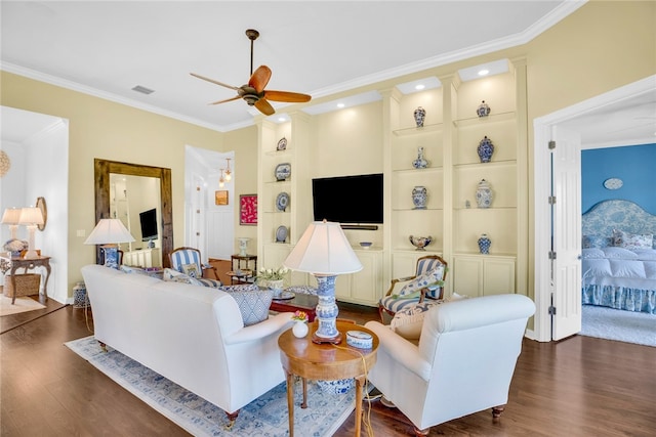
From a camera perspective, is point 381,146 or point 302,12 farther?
point 381,146

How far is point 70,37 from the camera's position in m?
3.60

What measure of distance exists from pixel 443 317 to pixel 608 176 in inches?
281

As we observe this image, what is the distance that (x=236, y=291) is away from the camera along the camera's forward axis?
2.51 m

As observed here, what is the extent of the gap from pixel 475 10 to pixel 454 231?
253 centimetres

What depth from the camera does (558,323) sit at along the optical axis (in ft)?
11.5

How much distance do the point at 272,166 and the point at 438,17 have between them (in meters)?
3.65

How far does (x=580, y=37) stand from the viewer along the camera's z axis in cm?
299

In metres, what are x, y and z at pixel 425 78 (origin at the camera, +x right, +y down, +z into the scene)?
(1.32, -1.90, 4.22)

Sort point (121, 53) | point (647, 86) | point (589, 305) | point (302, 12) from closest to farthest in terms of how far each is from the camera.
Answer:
point (647, 86)
point (302, 12)
point (121, 53)
point (589, 305)

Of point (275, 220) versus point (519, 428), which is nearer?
point (519, 428)

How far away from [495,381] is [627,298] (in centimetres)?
403

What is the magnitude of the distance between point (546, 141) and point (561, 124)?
224 mm

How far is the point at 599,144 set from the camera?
638cm

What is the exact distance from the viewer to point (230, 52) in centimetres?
390

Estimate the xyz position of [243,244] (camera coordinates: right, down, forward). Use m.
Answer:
(-1.70, 0.52, 6.29)

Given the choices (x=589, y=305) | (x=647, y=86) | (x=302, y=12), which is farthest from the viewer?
(x=589, y=305)

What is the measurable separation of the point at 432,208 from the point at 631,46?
2.50 metres

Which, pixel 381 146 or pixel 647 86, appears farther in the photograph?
pixel 381 146

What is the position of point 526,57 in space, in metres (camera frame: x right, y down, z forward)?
(2.29, -1.86, 3.61)

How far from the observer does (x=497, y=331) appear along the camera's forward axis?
1.81m

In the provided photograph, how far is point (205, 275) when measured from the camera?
6094 mm

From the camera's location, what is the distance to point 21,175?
6.23 meters
